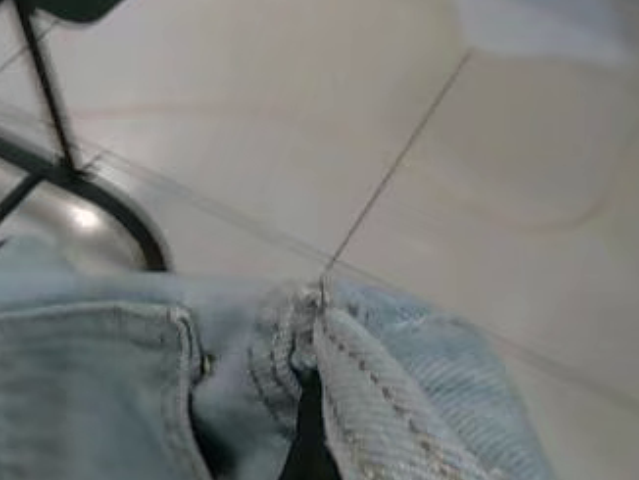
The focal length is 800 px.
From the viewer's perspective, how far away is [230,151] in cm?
106.7

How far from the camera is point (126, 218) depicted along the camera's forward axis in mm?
862

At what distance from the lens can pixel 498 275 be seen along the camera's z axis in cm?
100.0

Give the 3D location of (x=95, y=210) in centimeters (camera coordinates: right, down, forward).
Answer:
(-27.4, -3.5, 97.9)

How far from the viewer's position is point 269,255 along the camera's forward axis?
97.6 centimetres

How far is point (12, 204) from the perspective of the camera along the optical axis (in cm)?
85.3

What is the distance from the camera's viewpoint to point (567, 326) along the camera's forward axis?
0.968m

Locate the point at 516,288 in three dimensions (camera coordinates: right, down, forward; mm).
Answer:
(245, 61, 991)

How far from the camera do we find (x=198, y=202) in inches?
39.73

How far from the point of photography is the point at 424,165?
1096mm

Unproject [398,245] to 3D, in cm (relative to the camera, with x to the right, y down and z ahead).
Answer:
(10.0, 0.8, 100.9)

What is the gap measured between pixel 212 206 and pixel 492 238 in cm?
36.1

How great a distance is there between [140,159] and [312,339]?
0.978 m

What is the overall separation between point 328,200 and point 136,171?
0.812 feet

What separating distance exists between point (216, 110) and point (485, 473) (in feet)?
3.524

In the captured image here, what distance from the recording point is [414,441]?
6.5 cm
